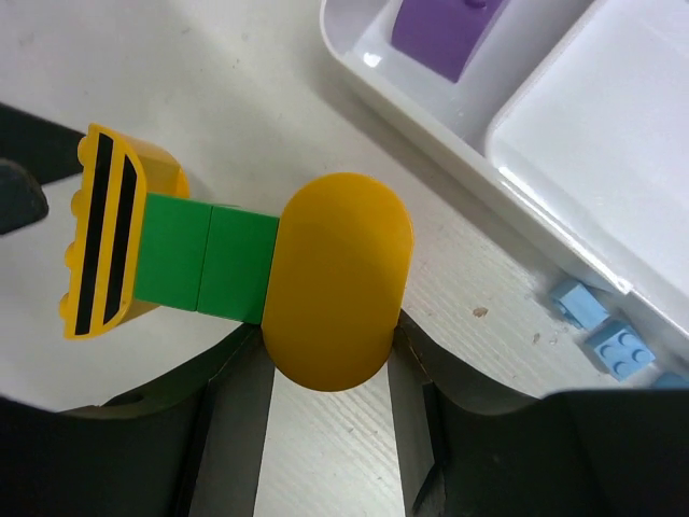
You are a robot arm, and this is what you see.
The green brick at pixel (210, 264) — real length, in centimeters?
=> I'd guess 3.0 cm.
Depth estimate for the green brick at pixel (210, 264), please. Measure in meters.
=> Looks like 0.119 m.
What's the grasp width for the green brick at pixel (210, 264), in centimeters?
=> The green brick at pixel (210, 264): about 1.9 cm.
